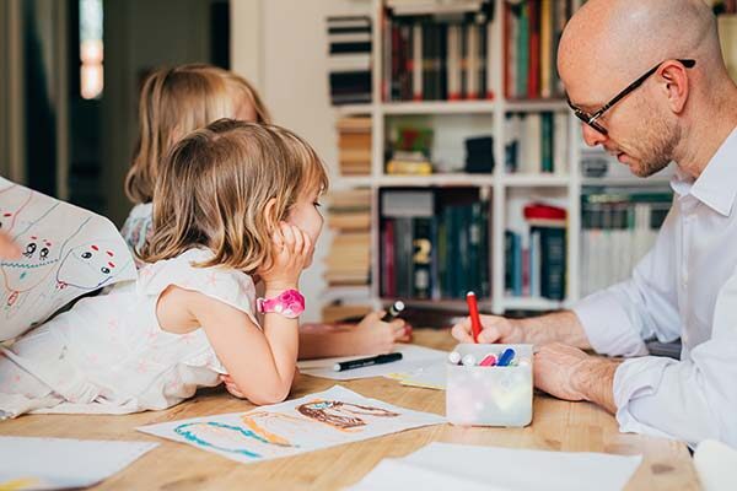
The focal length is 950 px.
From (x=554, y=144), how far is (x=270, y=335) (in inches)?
97.2

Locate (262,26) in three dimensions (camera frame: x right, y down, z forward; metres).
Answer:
(-0.45, -0.94, 4.06)

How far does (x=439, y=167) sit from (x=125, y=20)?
3267 millimetres

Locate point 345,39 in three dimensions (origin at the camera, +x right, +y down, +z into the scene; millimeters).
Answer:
(-89, -808, 3729)

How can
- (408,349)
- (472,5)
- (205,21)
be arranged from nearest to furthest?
1. (408,349)
2. (472,5)
3. (205,21)

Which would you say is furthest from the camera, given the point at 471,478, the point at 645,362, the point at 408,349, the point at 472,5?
the point at 472,5

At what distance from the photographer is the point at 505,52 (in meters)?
3.63

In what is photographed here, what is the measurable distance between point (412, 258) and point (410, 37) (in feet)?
2.85

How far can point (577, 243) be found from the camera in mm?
3604

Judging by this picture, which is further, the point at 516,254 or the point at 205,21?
the point at 205,21

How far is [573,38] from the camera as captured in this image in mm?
1625

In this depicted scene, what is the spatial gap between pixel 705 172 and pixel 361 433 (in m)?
0.74

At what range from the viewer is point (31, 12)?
4852mm

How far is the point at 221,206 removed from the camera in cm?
148

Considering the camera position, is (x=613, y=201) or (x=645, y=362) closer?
(x=645, y=362)

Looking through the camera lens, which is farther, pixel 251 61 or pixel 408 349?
pixel 251 61

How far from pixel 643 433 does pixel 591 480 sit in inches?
10.0

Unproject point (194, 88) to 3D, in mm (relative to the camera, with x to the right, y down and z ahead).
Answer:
(-373, -336, 2039)

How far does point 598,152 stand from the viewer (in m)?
3.55

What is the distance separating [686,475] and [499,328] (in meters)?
0.69

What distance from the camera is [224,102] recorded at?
2.04 meters

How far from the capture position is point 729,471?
1.01m

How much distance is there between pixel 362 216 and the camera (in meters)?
3.72
